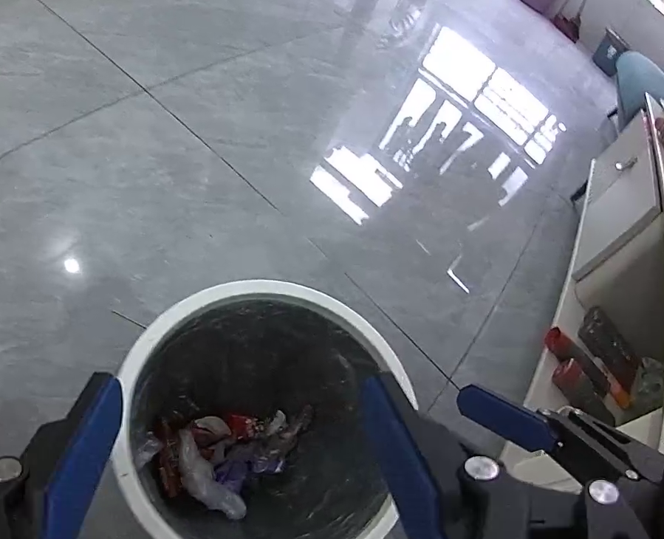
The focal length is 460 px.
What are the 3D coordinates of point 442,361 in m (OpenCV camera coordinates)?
(0.197, 0.158, 0.768)

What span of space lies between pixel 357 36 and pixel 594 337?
3.552 ft

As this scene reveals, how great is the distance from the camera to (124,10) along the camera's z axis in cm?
95.8

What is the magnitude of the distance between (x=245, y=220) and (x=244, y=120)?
260 mm

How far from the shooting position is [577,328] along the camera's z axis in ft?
2.44

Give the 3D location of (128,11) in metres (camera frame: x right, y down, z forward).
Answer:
(-0.502, -0.685, 0.962)

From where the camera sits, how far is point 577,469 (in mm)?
189

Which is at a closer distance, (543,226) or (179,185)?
(179,185)

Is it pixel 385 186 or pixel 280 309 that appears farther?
pixel 385 186

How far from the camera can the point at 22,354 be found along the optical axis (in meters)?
0.49

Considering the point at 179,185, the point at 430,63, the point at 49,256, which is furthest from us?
the point at 430,63

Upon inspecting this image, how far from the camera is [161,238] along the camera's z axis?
0.67m

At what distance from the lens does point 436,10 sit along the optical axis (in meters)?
1.76

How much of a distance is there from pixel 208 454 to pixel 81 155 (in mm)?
557

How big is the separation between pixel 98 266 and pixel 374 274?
1.513 ft

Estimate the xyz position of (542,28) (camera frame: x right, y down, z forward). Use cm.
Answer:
(152.6, -159.5, 255.8)

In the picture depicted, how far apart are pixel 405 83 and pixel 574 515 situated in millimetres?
1305

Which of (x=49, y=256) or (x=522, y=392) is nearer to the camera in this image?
(x=49, y=256)

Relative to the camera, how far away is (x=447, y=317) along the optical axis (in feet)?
2.70

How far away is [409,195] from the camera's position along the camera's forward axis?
0.96 m

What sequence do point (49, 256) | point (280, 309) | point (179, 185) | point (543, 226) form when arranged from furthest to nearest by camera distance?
point (543, 226) > point (179, 185) > point (49, 256) > point (280, 309)

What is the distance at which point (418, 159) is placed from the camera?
1.04m

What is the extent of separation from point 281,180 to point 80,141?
0.38 meters
